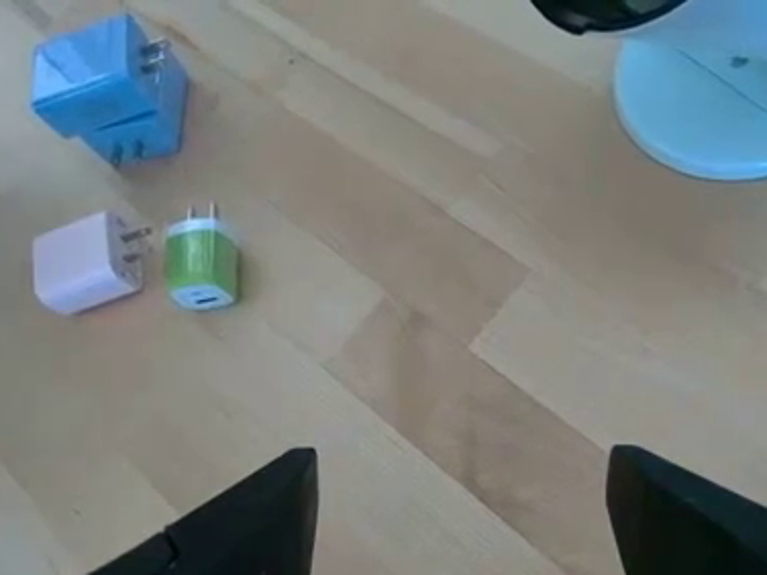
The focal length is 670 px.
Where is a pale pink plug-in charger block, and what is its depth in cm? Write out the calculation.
Pixel: (88, 264)
Edge pixels: (36, 281), (141, 243)
Span in the image = sqrt((141 - 36)**2 + (281 - 243)**2) = 112 px
True span ~ 5.4 cm
Depth = focal length * true span / span in the image = 670 * 5.4 / 112 = 32.3 cm
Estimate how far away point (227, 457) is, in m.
0.302
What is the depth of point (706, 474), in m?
0.255
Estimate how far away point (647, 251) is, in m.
0.289
